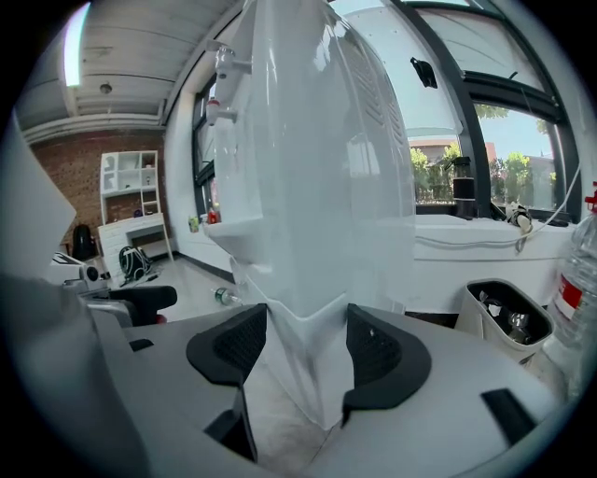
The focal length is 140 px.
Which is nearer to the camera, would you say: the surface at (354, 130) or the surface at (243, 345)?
the surface at (243, 345)
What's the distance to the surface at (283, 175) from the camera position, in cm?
about 6.1 centimeters
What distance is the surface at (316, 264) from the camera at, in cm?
about 7.4 centimeters
